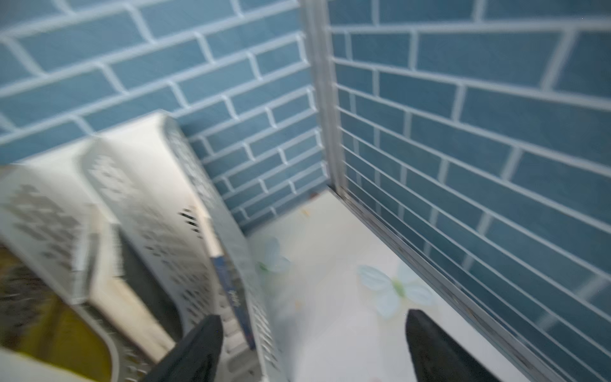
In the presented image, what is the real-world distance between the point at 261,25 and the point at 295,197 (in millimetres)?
325

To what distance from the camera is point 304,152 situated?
49.2cm

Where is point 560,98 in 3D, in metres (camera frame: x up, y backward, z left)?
(0.071, -0.164, -0.195)

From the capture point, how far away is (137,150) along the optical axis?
27.9 centimetres

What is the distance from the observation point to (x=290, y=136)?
457 millimetres

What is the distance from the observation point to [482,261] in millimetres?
303

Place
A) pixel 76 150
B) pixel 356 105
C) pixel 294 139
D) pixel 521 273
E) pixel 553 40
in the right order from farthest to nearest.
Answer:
1. pixel 294 139
2. pixel 356 105
3. pixel 521 273
4. pixel 76 150
5. pixel 553 40

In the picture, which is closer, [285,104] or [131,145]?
[131,145]

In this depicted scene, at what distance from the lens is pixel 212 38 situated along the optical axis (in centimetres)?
31.4

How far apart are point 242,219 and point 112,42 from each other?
333 mm

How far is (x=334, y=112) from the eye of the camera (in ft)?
1.470

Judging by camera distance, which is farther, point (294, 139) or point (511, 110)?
point (294, 139)

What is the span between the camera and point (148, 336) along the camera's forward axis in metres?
0.218

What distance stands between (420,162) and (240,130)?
0.312m

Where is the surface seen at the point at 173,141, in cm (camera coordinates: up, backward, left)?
(6.3, -26.3, 16.4)

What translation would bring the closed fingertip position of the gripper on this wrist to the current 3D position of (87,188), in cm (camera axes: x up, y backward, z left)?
(5.8, -10.5, 20.6)

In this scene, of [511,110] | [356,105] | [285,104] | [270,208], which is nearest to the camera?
[511,110]

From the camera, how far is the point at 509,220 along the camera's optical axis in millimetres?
244

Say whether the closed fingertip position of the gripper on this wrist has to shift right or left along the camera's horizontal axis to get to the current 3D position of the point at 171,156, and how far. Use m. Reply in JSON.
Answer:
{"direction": "left", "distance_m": 0.153}

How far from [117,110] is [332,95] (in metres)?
0.350

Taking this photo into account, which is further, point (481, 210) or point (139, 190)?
point (139, 190)

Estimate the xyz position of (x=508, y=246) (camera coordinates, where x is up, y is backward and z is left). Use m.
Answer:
(-0.056, -0.261, -0.245)

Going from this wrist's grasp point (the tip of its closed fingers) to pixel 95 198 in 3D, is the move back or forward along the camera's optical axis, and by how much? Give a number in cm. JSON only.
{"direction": "forward", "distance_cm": 10.8}

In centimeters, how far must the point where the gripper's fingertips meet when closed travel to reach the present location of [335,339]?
25.8

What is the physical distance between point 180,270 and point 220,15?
34.5cm

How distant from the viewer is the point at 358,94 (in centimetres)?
37.2

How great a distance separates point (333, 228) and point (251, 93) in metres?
0.290
